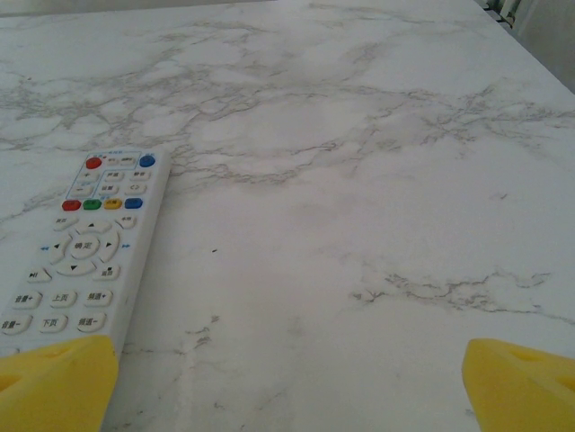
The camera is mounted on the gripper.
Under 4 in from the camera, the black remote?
Not in the image.

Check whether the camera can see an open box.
No.

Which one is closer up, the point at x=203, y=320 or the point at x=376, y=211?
The point at x=203, y=320.

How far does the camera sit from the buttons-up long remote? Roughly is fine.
~6 in.

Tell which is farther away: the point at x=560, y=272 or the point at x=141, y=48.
The point at x=141, y=48.

